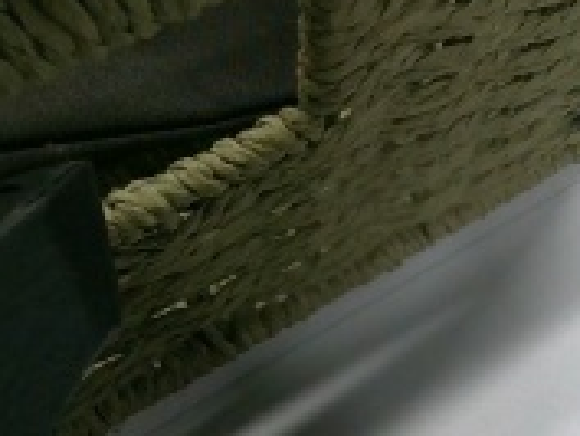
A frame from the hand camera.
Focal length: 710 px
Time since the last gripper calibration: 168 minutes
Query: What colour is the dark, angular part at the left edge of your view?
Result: It is a very dark blue-green, almost black.
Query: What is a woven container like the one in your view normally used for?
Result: It is normally used for storing or carrying household items.
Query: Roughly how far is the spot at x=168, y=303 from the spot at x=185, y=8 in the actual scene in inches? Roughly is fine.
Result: 3
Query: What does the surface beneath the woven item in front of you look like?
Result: It is a smooth, pale grey surface with blurry lighter and darker patches.
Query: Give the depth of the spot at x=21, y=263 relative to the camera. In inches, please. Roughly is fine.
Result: 3
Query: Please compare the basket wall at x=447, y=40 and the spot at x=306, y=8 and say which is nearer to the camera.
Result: spot at x=306, y=8
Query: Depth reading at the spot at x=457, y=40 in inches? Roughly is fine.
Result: 4
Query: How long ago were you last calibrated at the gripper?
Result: The gripper was last calibrated 168 minutes ago.
